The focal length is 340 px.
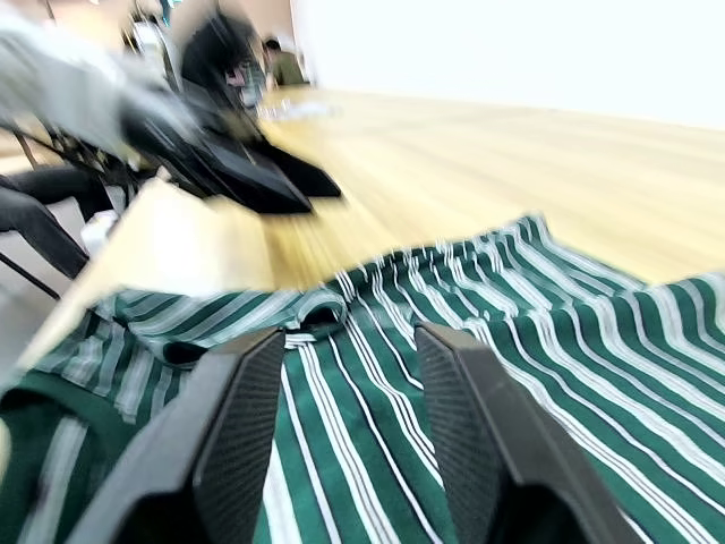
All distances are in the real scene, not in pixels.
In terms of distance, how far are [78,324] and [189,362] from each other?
9.5 cm

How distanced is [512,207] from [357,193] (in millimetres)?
197

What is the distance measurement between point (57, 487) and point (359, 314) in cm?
18.1

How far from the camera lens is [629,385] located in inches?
6.93

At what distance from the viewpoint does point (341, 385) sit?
0.635ft

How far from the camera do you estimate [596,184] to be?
0.414 meters

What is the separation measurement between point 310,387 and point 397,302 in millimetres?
92

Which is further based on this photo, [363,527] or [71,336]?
[71,336]

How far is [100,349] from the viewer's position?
22.9 centimetres

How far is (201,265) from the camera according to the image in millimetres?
335

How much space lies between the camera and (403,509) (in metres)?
0.141

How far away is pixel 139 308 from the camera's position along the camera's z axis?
0.777ft

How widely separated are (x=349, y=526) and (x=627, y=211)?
0.385 metres

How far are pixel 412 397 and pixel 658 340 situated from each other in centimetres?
14.8

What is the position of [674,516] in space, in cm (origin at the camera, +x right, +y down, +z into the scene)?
(11.7, 8.4, 12.6)

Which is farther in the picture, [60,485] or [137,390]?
[137,390]

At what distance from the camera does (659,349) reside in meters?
0.192

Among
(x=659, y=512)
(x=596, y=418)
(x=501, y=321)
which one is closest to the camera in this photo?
(x=659, y=512)

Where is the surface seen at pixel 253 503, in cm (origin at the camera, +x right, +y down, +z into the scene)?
(-2.3, 4.5, 7.3)

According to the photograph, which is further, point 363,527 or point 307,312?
point 307,312

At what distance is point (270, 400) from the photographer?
0.088m

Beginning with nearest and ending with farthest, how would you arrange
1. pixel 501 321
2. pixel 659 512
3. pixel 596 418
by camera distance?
pixel 659 512, pixel 596 418, pixel 501 321

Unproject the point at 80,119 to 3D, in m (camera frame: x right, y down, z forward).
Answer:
(-0.189, -0.115, 0.229)
